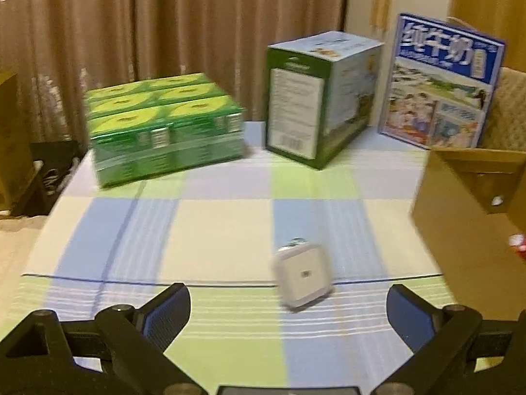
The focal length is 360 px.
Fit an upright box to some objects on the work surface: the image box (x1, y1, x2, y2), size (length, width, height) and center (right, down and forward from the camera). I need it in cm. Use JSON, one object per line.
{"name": "small white square device", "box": [273, 239, 333, 309], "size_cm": [6.7, 4.9, 5.6], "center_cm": [4.5, 9.0, 40.4]}

